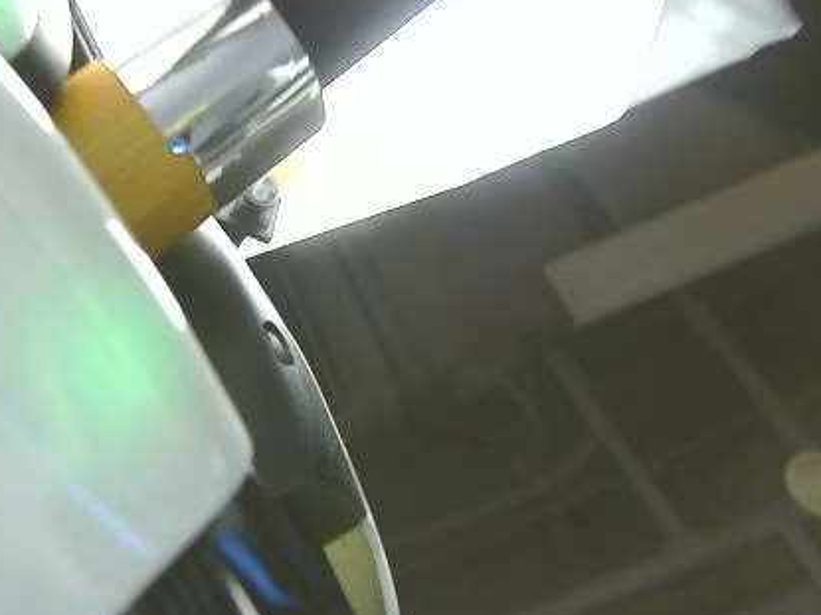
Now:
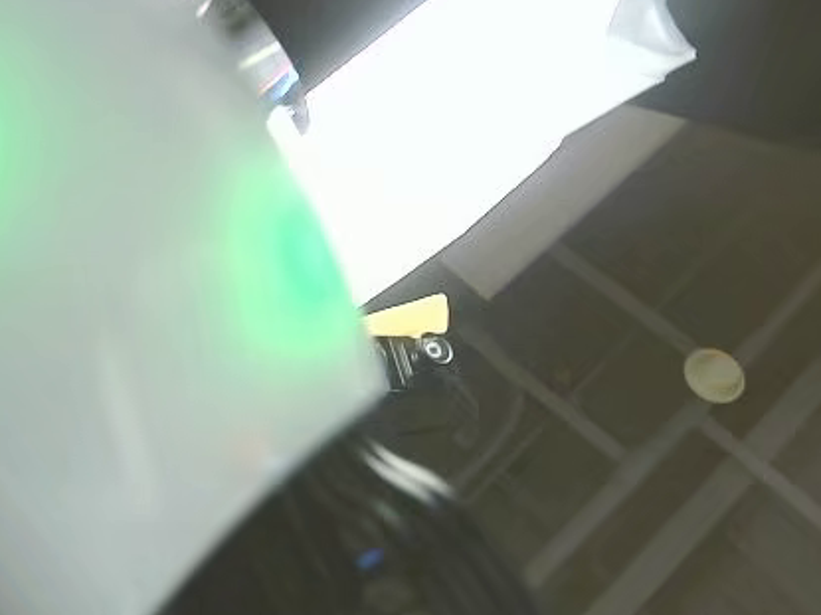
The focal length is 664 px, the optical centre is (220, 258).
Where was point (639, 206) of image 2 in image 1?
[801, 273]
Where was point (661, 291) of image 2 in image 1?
[795, 374]
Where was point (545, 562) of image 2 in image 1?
[554, 609]
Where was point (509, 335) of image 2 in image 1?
[595, 368]
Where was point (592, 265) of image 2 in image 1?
[717, 322]
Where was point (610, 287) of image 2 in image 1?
[731, 351]
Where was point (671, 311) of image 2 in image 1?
[800, 399]
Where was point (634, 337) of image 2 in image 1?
[741, 413]
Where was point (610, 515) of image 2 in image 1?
[645, 588]
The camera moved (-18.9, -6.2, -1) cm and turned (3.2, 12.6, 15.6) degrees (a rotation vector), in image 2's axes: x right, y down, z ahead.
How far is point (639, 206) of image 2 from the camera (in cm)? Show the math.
Same point in image 1: (801, 273)
Lens distortion: too large to triangulate
Depth by eye ≈ 199.3 cm
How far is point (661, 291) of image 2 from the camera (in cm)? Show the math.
Same point in image 1: (795, 374)
Lens distortion: too large to triangulate
Depth by eye ≈ 191.9 cm
